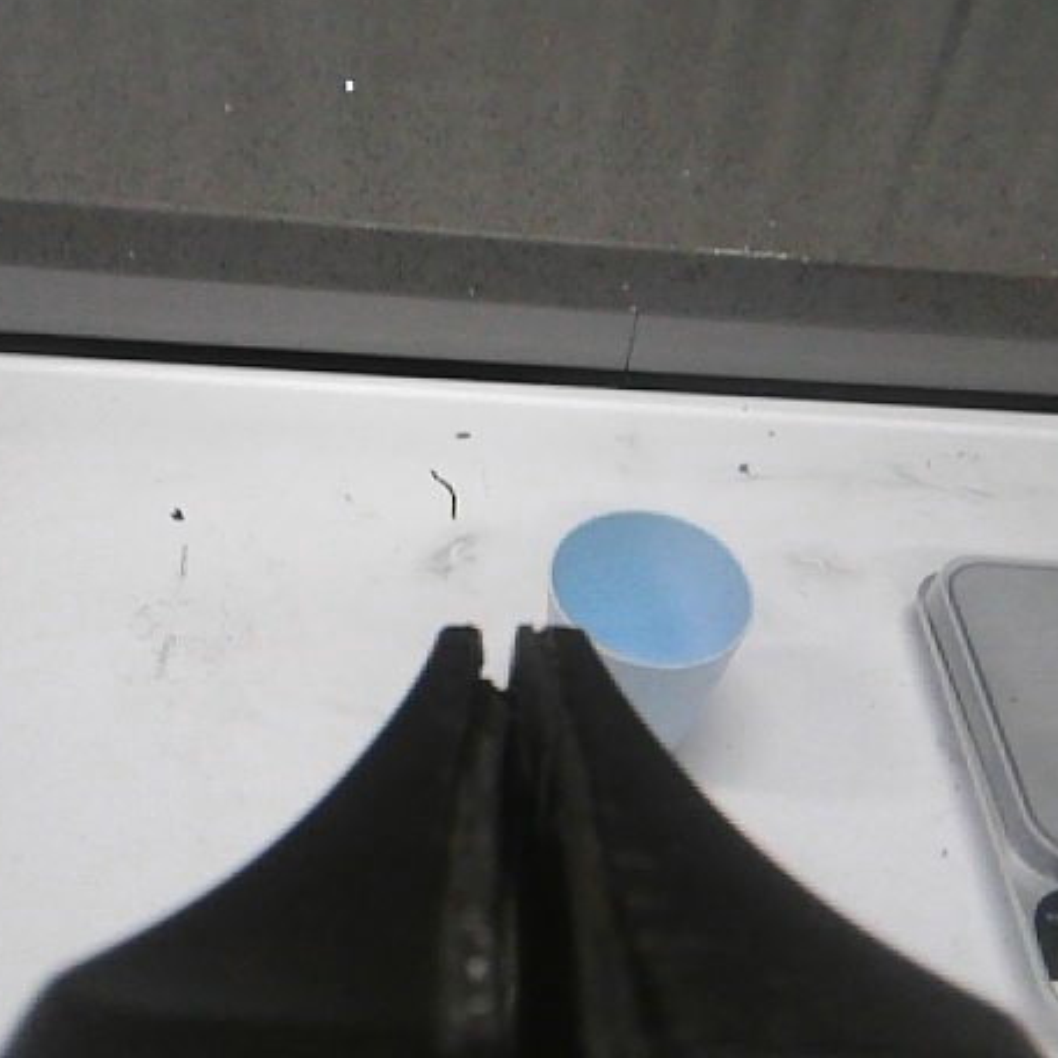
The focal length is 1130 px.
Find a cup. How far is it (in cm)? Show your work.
Pixel: (648, 583)
Endpoints: (585, 524), (720, 674)
Size in the image = sqrt((720 - 585)^2 + (674 - 524)^2) = 202 px
True size: about 7.9 cm
Distance from the camera = focal length * true size / size in the image = 1130 * 7.9 / 202 = 44.2 cm
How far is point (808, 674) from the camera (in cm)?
49.8
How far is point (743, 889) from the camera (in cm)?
7.3
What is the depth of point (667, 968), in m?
0.064
